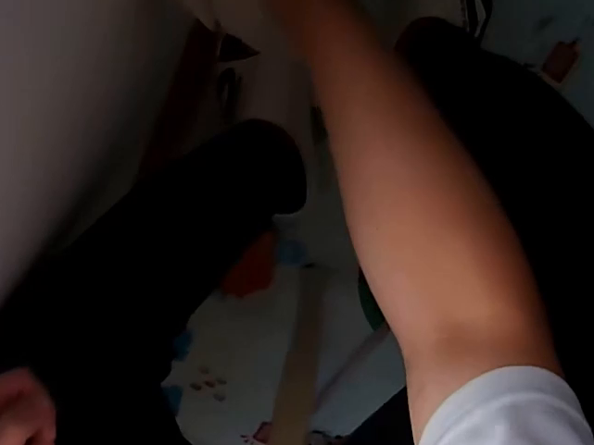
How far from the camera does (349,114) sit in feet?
0.998

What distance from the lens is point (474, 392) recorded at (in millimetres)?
226

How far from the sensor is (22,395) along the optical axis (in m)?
0.299

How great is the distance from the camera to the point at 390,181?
289 millimetres

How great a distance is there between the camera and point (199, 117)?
0.764 metres

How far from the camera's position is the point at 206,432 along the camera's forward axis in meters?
1.076

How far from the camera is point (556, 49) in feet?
2.114
